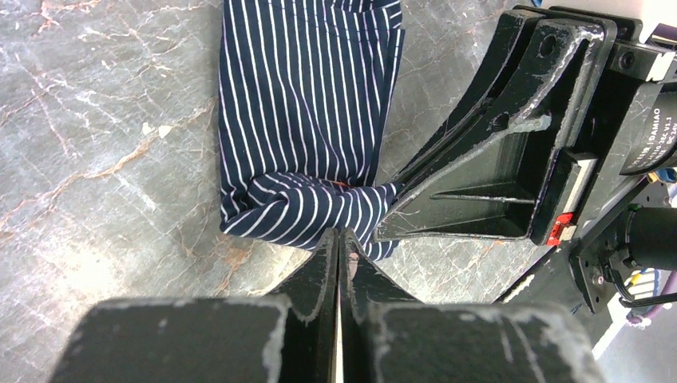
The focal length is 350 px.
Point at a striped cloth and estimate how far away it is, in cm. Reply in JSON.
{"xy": [309, 64], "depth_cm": 19.9}
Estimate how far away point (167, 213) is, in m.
0.17
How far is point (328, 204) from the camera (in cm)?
16.1
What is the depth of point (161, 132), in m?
0.17
